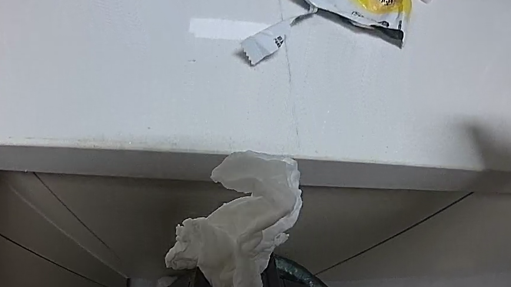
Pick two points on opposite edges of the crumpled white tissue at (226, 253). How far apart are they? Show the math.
Real span ≈ 2.8 cm
Opposite edges: (175, 238), (266, 266)
Span in pixels = √((266 - 175)² + (266 - 238)²) = 95 px
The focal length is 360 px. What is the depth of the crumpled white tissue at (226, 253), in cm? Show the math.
Distance from the camera = focal length · real span / span in pixels = 360 · 2.8 / 95 = 10.6 cm
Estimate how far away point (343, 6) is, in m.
0.239
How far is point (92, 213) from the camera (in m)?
0.355
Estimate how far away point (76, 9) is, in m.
0.223
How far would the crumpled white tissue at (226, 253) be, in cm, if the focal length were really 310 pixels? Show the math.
Distance from the camera = focal length · real span / span in pixels = 310 · 2.8 / 95 = 9.1 cm
